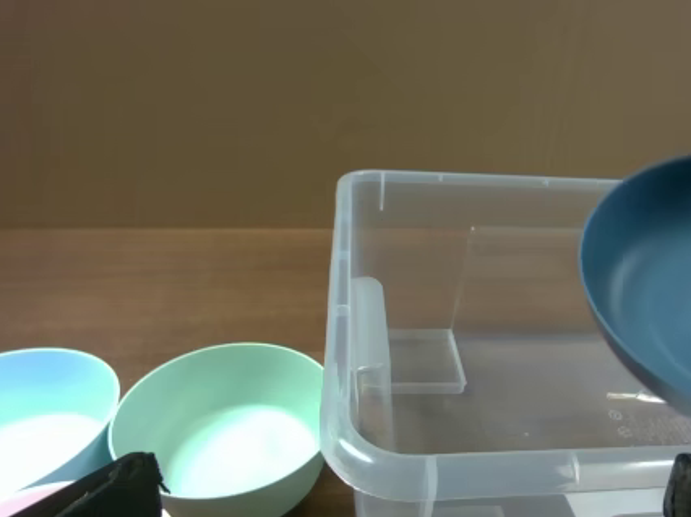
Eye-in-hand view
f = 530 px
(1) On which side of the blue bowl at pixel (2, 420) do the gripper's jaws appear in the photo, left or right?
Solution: right
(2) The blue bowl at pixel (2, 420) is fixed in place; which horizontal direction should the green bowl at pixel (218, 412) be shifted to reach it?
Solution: left
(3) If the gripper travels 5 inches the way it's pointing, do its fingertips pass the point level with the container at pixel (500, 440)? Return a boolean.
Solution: false
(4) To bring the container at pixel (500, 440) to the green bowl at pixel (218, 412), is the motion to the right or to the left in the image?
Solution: left
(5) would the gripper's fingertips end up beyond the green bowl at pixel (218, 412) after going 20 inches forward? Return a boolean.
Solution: true
